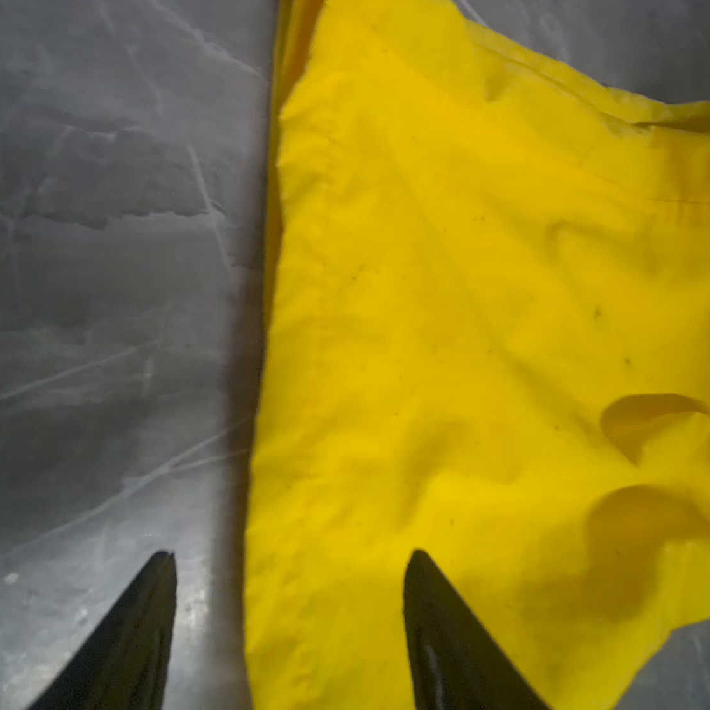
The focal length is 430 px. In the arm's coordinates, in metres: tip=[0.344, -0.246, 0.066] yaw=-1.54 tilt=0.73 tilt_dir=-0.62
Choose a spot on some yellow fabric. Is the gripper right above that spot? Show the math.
Yellow fabric: at (595, 385)
Where the gripper would land: (212, 512)
Offset right in the image ≈ 0.196 m
Offset up in the image ≈ 0.036 m
Image right, in the arm's axes = (cos(yaw), sin(yaw)) = (cos(-1.54), sin(-1.54)) = (0.031, -1.000)
Image up, in the arm's axes = (-sin(yaw), cos(yaw)) = (1.000, 0.031)
Move = offset right × image right + offset up × image up = 0.196 × (0.031, -1.000) + 0.036 × (1.000, 0.031) = (0.042, -0.195) m
Goal = tip + move = (0.344, -0.246) + (0.042, -0.195) = (0.386, -0.441) m
Length of the move = √(0.042² + (-0.195)²) = 0.199 m
Lined up (within 0.02 m)? 0.199 ≥ 0.02, so no
